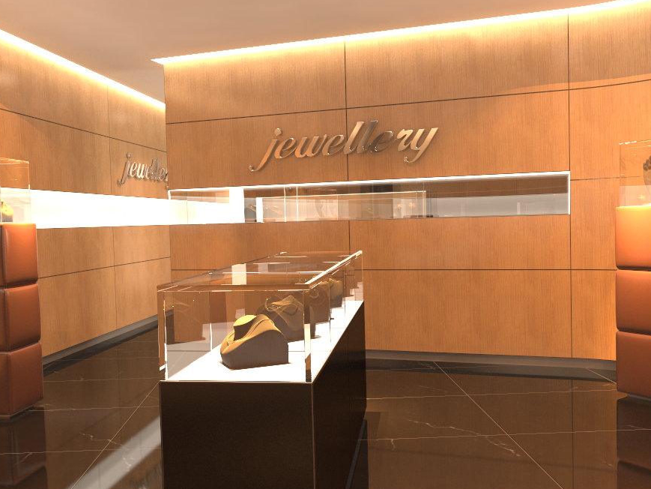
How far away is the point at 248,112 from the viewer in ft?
23.7

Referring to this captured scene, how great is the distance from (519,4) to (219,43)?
9.71ft

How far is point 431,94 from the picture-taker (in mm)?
6585

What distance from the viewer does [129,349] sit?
7.74 m

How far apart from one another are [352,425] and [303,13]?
3.77 meters

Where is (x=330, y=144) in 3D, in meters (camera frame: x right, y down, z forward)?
(0.05, -1.04, 6.89)

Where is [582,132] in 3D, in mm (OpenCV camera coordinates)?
(2363, -1030, 6163)

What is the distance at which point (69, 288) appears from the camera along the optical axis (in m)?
7.46

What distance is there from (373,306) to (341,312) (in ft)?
11.0

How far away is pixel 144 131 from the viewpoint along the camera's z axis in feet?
31.7

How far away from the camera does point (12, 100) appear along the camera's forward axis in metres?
6.47

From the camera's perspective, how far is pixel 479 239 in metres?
6.50

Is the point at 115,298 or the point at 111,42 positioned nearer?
the point at 111,42

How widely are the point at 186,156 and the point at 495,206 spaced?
343 cm

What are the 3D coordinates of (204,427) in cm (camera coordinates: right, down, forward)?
(-47, 71, 256)

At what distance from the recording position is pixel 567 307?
6.27m

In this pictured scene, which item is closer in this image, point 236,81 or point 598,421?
point 598,421

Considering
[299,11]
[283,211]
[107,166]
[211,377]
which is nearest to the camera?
[211,377]

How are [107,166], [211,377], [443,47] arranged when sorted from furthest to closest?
[107,166] > [443,47] > [211,377]

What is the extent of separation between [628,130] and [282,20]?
10.7 feet

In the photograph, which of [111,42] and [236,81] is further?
[236,81]

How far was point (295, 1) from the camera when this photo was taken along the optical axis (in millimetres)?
5619

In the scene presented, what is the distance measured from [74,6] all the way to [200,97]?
199cm
